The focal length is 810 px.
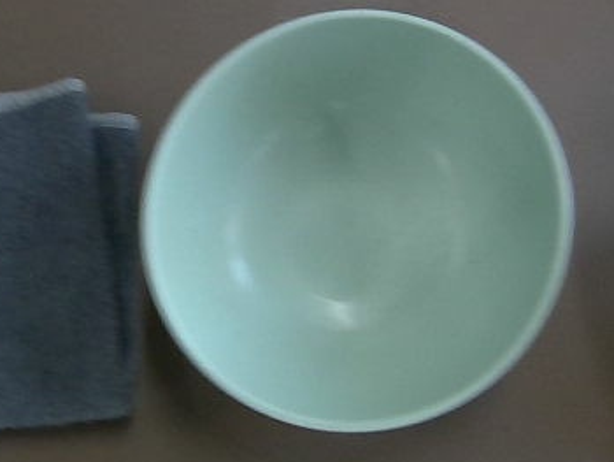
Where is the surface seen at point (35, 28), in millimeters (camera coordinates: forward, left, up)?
(313, 106, 79)

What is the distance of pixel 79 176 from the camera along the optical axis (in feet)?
0.996

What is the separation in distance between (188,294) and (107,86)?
95mm

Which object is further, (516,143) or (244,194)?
(244,194)

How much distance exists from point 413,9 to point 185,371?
166mm

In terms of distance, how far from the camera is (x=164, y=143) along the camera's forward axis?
265mm

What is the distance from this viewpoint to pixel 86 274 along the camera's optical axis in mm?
303

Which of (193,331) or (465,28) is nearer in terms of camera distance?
(193,331)

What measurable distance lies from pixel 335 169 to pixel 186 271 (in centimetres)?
6.9

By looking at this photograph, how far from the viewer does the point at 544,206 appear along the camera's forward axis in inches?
10.55

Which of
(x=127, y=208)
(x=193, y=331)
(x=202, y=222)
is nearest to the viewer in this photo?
(x=193, y=331)

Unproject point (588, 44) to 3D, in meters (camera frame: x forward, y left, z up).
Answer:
(0.322, -0.111, 0.074)

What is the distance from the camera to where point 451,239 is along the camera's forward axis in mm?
292

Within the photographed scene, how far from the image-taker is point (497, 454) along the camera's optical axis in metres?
0.305

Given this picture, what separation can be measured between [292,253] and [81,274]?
0.080 m

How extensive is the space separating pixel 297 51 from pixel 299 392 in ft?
0.371

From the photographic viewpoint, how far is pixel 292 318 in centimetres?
29.0

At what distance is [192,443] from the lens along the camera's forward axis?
0.987 feet

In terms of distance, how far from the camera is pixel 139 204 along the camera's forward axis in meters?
0.306

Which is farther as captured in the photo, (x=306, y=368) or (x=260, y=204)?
(x=260, y=204)

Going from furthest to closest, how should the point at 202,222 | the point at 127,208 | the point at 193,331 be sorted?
1. the point at 127,208
2. the point at 202,222
3. the point at 193,331

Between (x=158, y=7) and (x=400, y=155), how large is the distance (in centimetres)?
11.2

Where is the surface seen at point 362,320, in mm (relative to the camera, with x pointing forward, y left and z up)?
(292, -20, -32)
